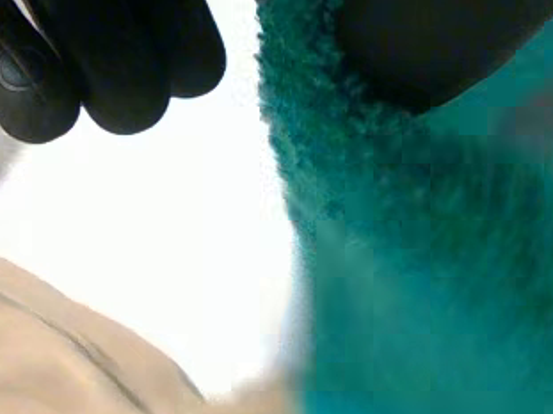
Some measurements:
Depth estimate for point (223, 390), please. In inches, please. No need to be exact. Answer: 12 inches
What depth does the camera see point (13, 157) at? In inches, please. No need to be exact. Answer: 24 inches
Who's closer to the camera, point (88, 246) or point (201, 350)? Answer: Point (201, 350)
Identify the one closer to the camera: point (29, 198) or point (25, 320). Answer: Point (25, 320)
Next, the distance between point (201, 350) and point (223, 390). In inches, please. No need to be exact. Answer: 1 inch
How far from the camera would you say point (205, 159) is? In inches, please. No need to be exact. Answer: 16 inches
